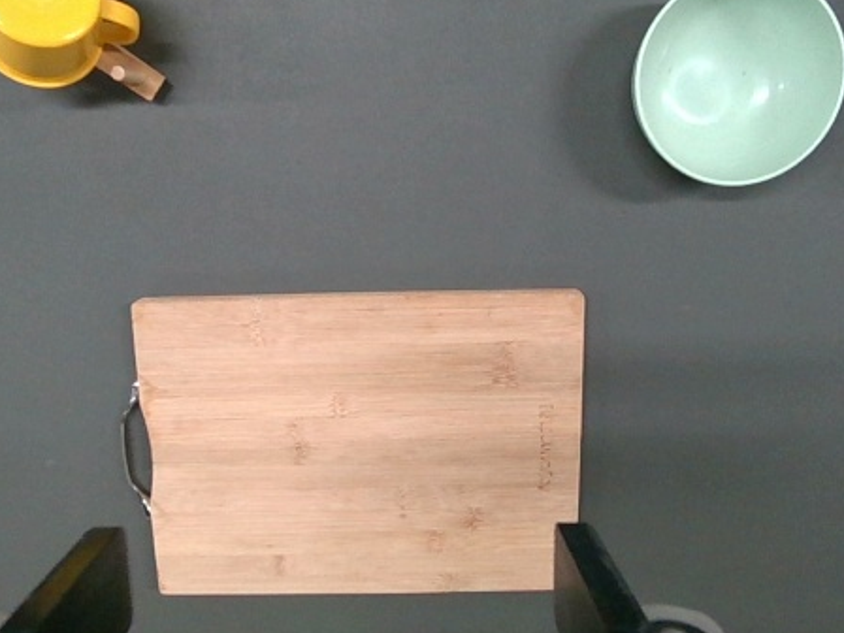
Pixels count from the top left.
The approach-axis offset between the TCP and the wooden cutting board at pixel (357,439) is 15.0 inches.
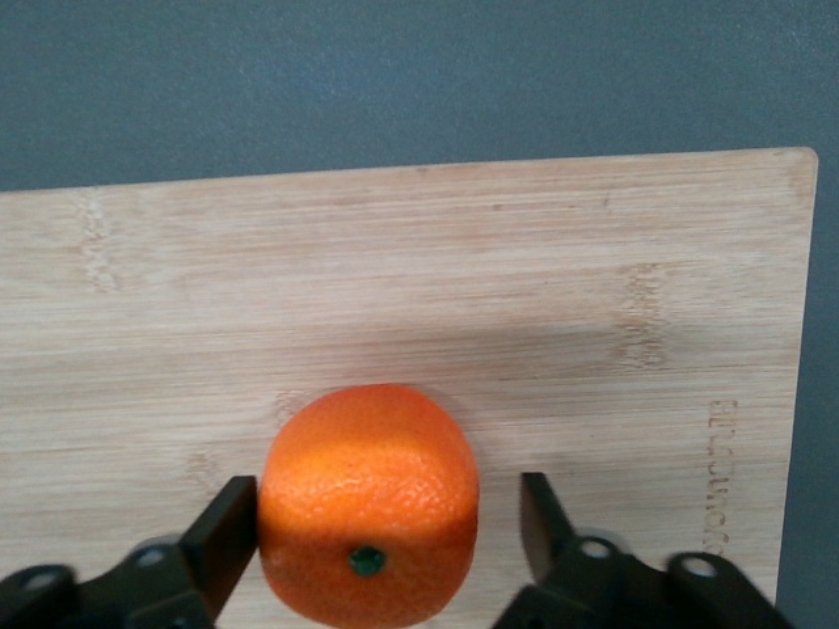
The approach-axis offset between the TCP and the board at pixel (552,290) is 0.5 inches.
